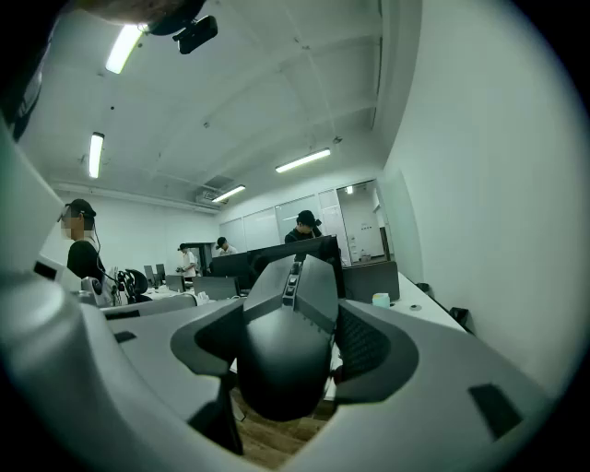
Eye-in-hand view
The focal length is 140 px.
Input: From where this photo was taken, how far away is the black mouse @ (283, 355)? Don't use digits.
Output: six centimetres
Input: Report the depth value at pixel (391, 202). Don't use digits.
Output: two hundred forty-seven centimetres
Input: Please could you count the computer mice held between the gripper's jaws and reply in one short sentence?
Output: There is one mouse between the jaws.
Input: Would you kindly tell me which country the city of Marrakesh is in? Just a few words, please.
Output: It is in Morocco.
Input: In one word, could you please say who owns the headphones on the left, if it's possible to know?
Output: Unknown
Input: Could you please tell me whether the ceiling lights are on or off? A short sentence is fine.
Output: The ceiling lights are on.
